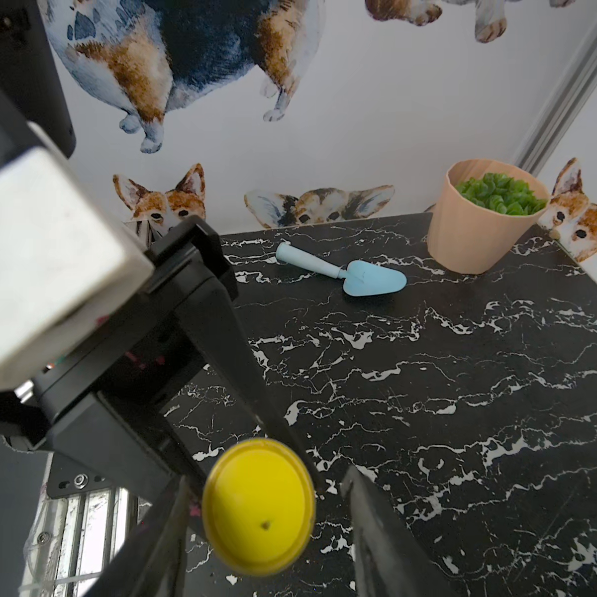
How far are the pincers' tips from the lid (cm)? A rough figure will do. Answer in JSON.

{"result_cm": 1}

